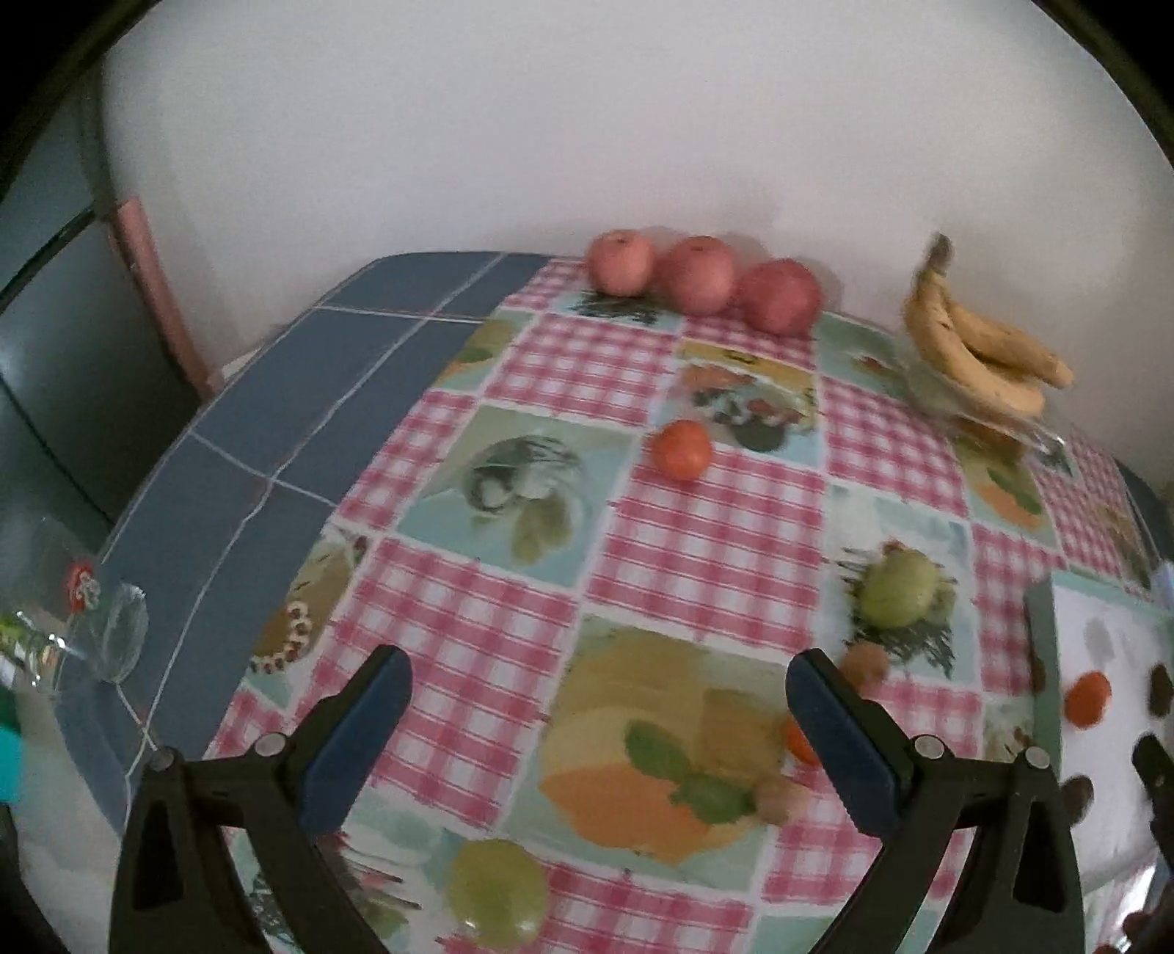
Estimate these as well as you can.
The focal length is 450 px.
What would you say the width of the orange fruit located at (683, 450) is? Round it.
Close to 4 cm.
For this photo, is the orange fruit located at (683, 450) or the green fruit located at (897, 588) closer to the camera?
The green fruit, by the look of it.
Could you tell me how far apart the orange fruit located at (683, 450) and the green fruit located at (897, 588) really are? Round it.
Just about 14 cm.
